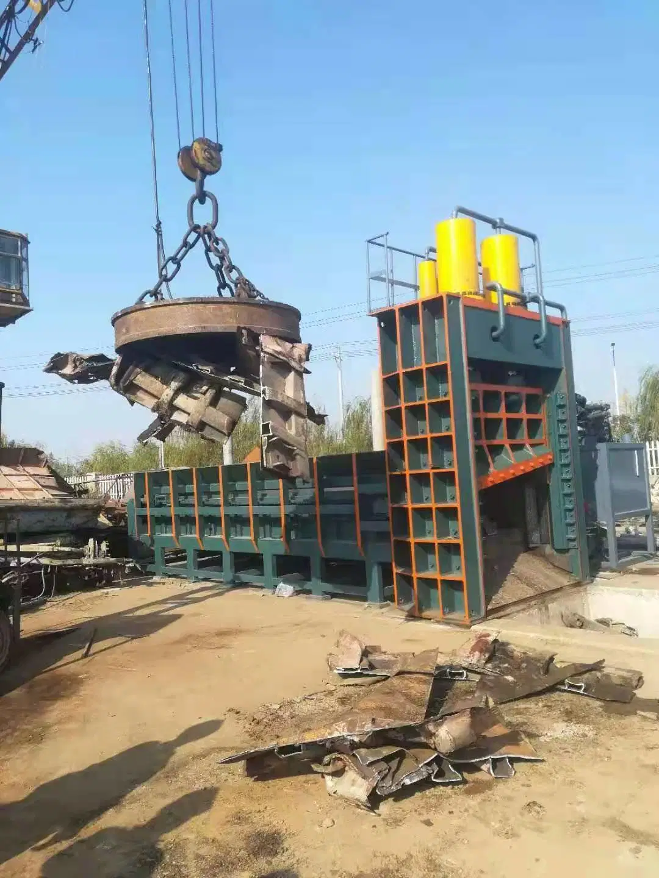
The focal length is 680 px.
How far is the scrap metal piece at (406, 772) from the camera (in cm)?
364.5
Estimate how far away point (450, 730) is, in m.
3.809
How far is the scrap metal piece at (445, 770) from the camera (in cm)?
368.2
